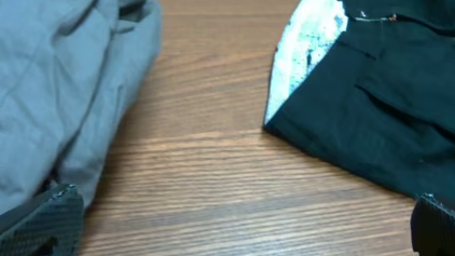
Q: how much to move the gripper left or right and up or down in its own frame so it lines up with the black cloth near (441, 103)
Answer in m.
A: 0.186 to the right, 0.097 down
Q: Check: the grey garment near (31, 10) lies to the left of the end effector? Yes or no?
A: Yes
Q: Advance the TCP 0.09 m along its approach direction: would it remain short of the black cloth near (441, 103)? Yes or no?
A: Yes
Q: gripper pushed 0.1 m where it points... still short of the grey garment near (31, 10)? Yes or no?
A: Yes
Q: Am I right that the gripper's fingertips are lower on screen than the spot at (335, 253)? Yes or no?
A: No
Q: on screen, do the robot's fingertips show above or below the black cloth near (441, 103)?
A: Below
